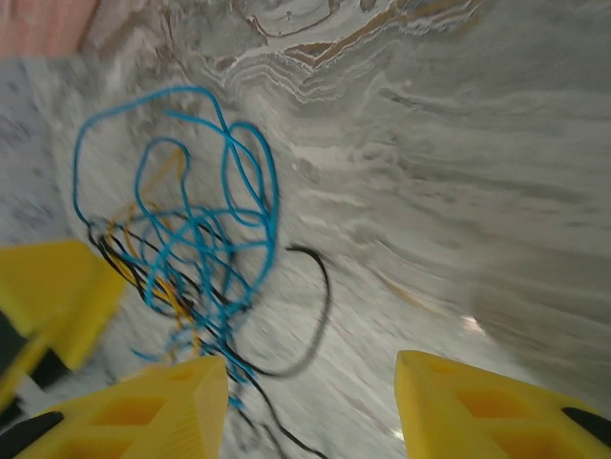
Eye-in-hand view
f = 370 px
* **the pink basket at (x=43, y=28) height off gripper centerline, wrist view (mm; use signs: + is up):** 88
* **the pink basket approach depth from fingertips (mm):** 205
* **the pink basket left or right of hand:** left
